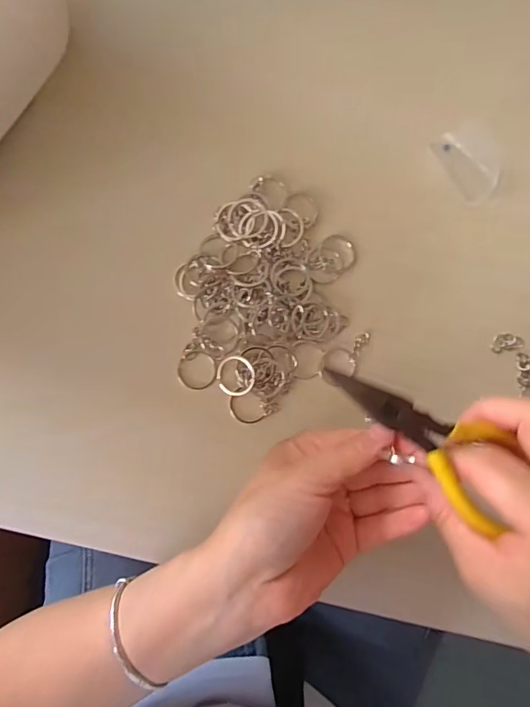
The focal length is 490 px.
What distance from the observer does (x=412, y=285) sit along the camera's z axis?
323mm

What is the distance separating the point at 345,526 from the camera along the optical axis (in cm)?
26.7

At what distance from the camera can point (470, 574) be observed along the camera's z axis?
21.0 centimetres

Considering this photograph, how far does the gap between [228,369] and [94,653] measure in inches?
6.76

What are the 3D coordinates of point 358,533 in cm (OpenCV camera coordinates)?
(5.1, 9.8, 26.4)

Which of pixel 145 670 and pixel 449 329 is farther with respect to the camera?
pixel 449 329

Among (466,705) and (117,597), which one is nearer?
(117,597)

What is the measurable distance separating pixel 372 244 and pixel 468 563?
19.6 cm

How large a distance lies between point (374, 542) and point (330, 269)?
16.6 centimetres

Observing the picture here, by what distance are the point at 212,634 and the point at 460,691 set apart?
44.24 inches

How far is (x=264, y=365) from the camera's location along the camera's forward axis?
301mm

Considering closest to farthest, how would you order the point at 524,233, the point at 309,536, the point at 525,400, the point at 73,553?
the point at 525,400 → the point at 309,536 → the point at 524,233 → the point at 73,553

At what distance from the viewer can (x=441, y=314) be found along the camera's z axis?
1.061 feet

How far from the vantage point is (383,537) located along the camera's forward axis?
25.9cm

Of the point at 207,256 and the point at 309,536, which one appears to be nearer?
the point at 309,536

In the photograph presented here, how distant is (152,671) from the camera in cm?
24.3

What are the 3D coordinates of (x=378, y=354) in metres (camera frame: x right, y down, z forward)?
(0.072, 0.001, 0.317)

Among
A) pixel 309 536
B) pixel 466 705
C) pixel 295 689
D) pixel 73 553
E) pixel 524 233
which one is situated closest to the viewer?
pixel 309 536

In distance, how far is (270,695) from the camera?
38.0 cm

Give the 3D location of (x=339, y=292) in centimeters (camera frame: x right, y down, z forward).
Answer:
(4.7, -3.9, 31.9)

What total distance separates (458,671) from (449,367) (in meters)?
1.078

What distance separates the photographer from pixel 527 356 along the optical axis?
326 mm

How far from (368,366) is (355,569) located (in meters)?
0.131
